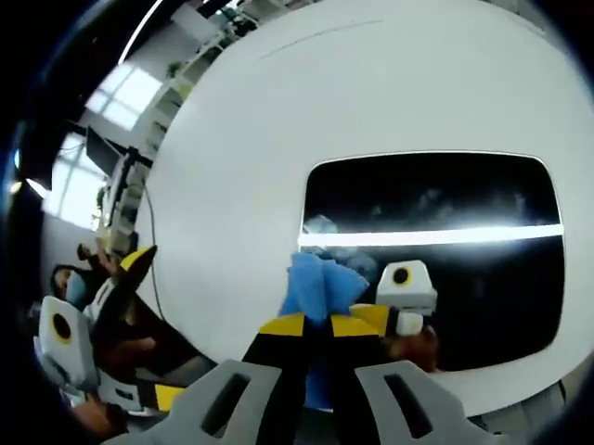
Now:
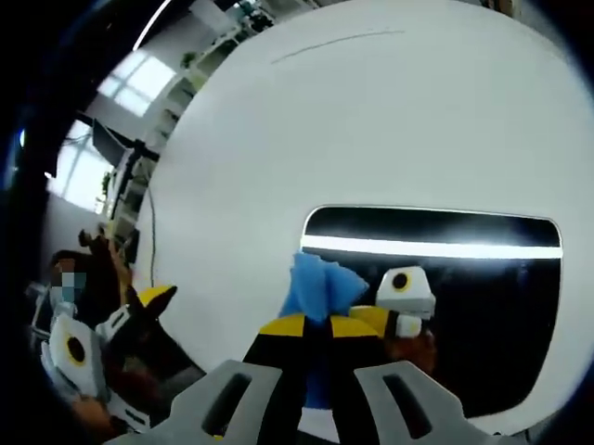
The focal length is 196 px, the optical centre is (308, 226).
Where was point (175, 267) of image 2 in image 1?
[177, 257]
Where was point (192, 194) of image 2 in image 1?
[190, 185]
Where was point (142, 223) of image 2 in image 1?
[140, 226]
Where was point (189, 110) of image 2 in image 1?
[179, 116]
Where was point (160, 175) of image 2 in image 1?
[154, 178]
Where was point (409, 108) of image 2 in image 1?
[390, 82]
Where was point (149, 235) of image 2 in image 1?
[149, 236]
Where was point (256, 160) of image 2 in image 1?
[252, 142]
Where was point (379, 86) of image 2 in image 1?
[361, 68]
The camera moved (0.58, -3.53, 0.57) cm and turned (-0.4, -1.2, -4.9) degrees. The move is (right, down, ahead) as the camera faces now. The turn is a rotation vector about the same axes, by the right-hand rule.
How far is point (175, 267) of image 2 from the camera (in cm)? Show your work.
Same point in image 1: (177, 257)
Lens distortion: too large to triangulate
Depth ~ 25.7 cm
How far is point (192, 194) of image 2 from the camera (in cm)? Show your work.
Same point in image 1: (190, 185)
Lens distortion: too large to triangulate
Depth ~ 28.8 cm
